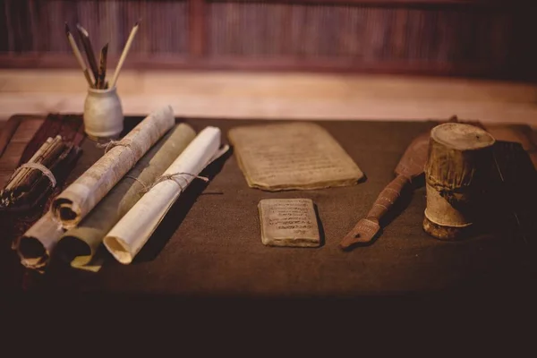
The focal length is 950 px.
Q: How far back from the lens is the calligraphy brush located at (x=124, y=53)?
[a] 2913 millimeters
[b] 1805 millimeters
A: b
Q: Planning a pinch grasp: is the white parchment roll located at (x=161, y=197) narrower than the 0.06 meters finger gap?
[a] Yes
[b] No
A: a
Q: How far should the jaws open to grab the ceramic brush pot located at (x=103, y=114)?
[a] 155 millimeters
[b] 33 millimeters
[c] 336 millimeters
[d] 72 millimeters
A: d
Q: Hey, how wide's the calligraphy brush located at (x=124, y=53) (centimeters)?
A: 0.9 centimeters
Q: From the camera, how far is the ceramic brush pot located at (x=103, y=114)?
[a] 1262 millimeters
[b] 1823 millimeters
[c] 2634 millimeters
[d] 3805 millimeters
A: b
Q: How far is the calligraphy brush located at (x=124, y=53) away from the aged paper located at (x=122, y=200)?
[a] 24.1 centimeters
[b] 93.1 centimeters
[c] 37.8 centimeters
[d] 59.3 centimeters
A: c
